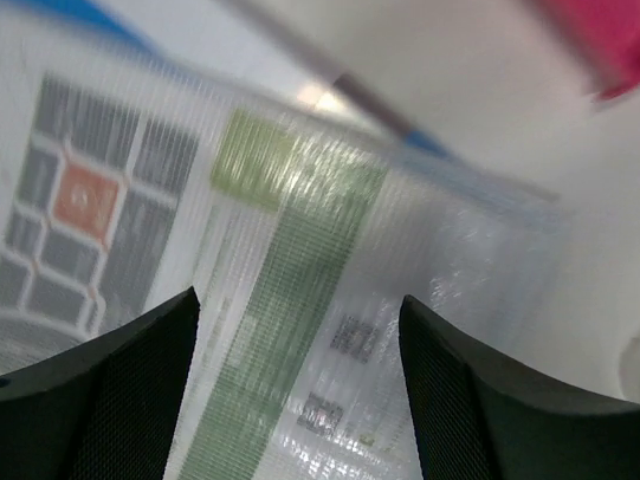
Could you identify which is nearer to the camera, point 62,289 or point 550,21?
point 550,21

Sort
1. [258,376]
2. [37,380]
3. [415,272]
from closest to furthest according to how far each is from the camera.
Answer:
[37,380], [415,272], [258,376]

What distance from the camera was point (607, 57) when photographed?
22.0 centimetres

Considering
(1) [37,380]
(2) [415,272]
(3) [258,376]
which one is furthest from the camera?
(3) [258,376]

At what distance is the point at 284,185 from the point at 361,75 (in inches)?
2.71

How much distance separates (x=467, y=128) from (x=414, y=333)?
0.142 metres

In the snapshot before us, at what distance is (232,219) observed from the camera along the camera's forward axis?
0.763 feet

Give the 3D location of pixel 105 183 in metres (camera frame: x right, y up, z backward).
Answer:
(-0.113, 0.030, -0.242)

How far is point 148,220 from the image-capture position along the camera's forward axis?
24.1 cm

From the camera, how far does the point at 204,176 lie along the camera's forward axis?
0.761 ft

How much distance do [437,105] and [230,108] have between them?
4.04 inches

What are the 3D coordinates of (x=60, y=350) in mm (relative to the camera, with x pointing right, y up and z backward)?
(-148, -63, -259)

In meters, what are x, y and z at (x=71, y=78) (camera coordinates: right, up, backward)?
(-0.128, 0.083, -0.237)

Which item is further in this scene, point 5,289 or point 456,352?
point 5,289

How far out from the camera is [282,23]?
23.7 centimetres

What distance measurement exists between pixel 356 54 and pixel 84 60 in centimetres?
13.9

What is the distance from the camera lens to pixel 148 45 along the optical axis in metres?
0.230

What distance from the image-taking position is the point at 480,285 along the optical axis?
0.217 meters

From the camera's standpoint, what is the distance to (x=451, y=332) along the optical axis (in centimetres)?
10.9

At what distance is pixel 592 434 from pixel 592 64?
0.230 m

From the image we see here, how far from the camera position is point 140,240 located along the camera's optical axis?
0.799 feet

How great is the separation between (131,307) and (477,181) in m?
0.194
